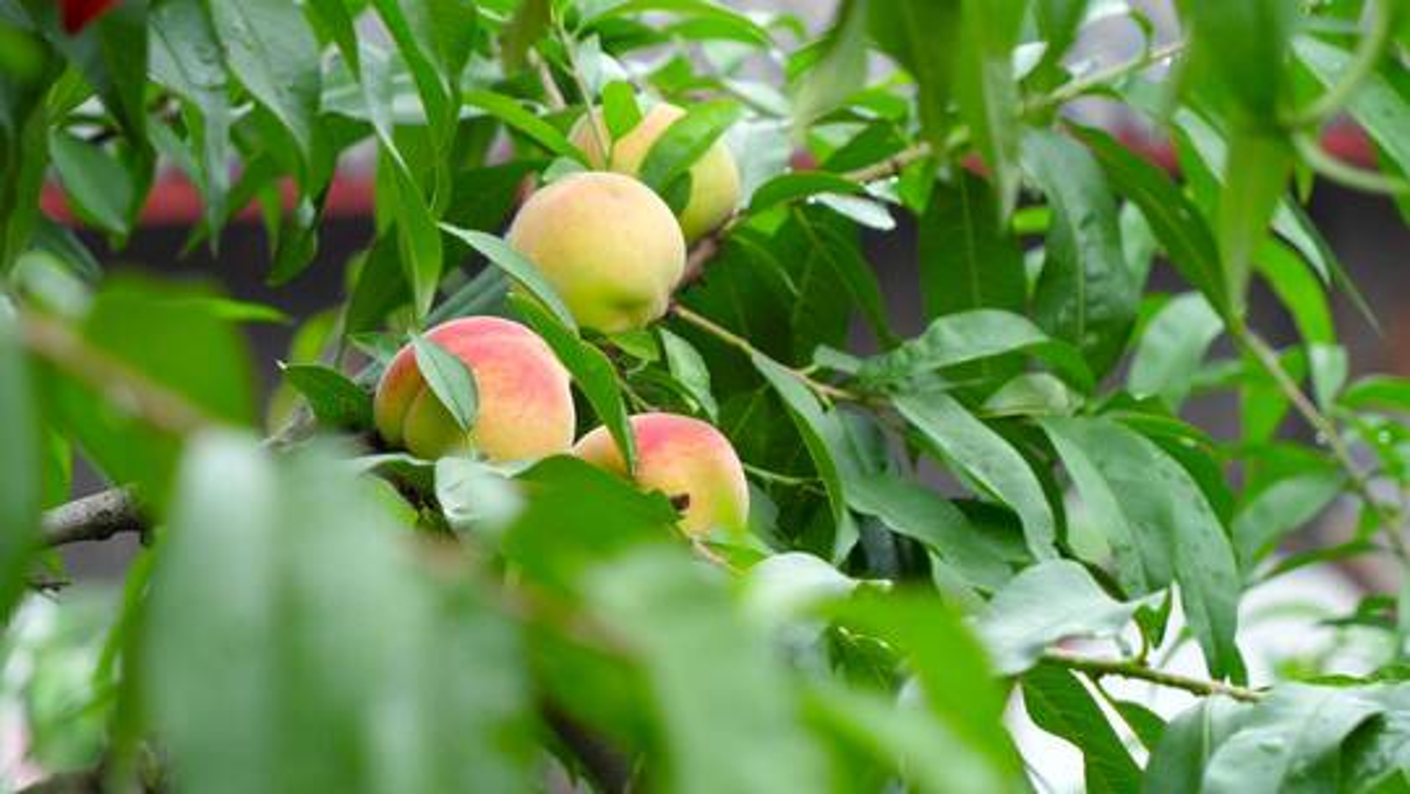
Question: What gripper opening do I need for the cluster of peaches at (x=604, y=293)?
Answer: about 0.106 meters

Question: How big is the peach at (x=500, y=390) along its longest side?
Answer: about 0.061 meters

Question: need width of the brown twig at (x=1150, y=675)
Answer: about 0.004 meters

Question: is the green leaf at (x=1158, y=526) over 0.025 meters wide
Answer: yes

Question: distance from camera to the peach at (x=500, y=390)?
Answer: about 1.133 meters

